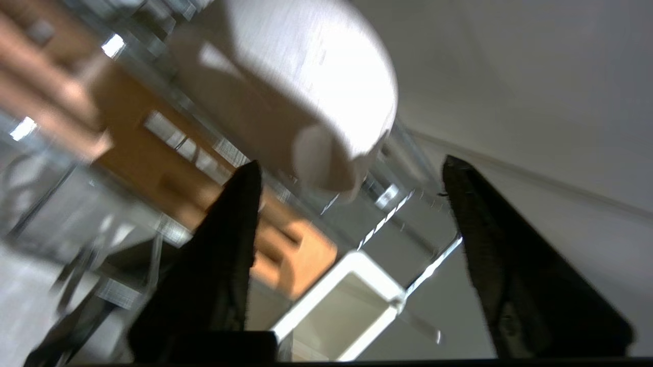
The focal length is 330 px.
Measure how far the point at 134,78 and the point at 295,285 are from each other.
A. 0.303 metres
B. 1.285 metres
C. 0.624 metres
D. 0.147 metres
D. 0.147 metres
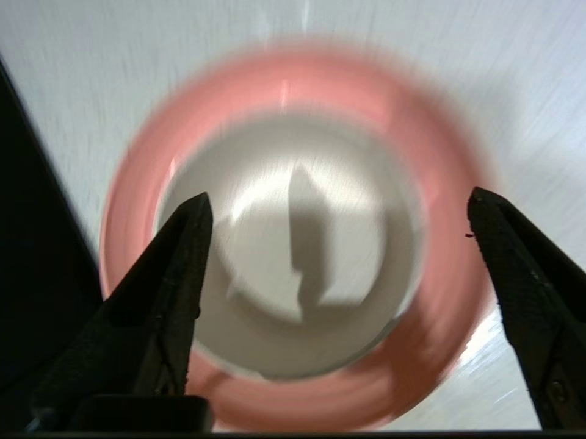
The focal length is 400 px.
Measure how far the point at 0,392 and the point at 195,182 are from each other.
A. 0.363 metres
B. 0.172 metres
B. 0.172 metres
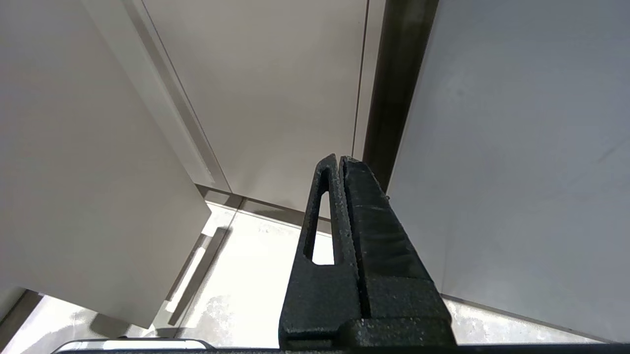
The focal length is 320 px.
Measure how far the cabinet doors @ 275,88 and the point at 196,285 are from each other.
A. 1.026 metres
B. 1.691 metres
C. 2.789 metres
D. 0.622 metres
D. 0.622 metres
